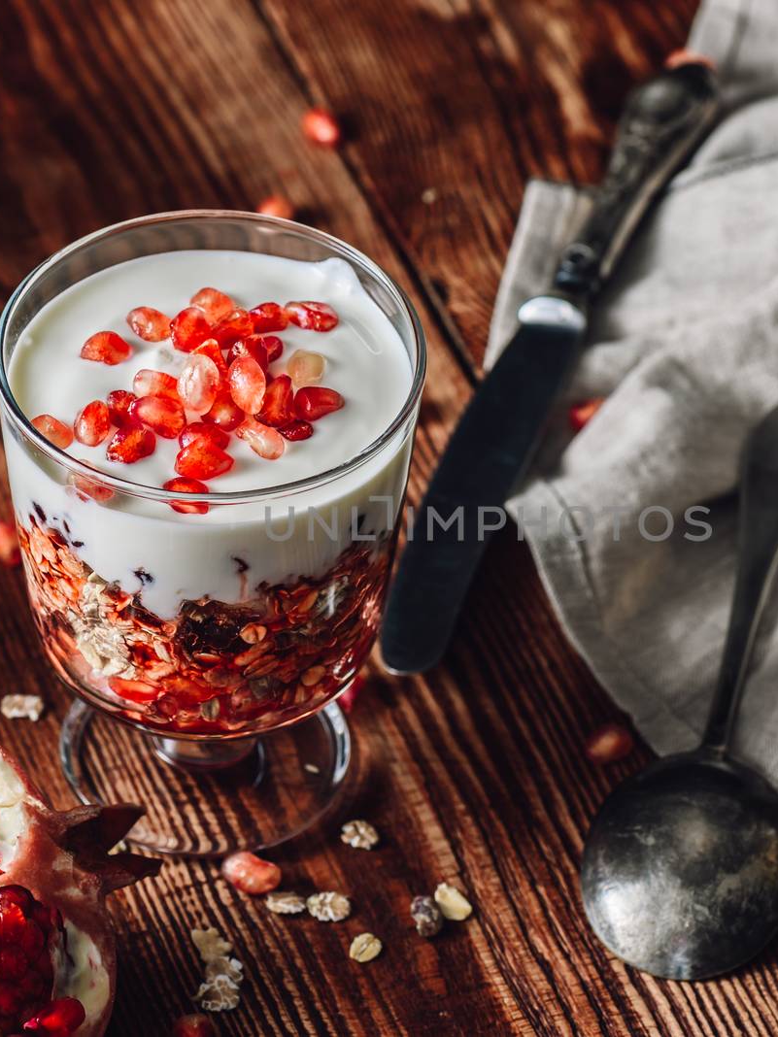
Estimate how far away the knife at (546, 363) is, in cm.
74.9
